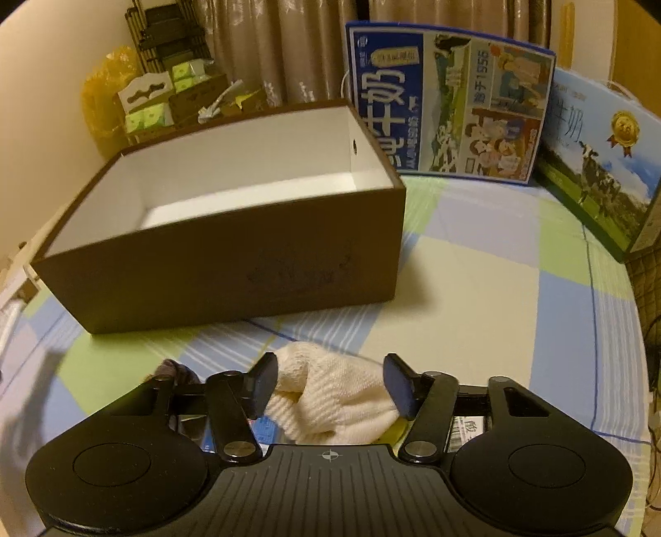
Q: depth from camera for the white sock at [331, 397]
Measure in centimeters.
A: 16.2 cm
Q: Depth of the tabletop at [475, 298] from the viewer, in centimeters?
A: 27.2 cm
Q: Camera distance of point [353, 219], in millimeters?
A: 205 mm
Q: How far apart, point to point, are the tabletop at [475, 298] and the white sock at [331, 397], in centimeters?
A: 18.3 cm
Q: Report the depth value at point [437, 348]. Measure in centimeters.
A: 24.2 cm
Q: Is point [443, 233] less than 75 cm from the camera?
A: Yes
